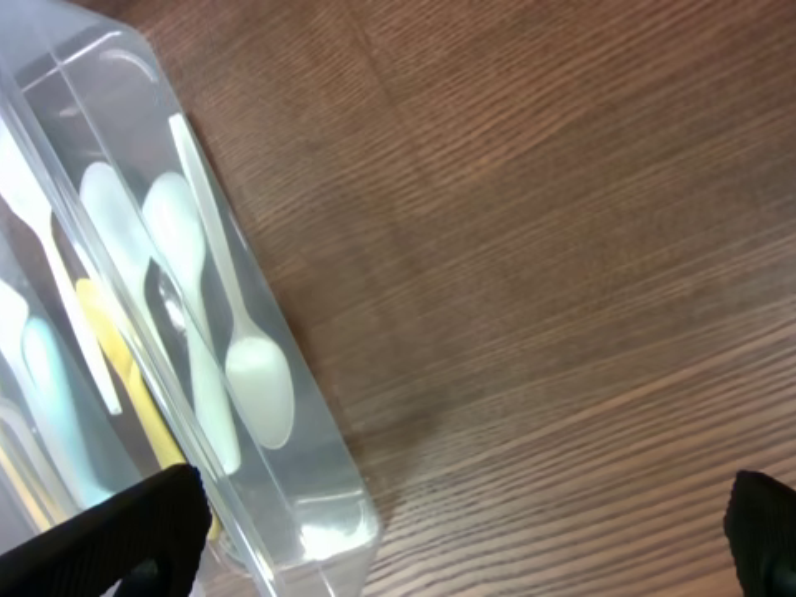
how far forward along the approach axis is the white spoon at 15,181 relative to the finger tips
I'd say 0.203 m.
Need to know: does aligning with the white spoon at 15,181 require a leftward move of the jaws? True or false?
True.
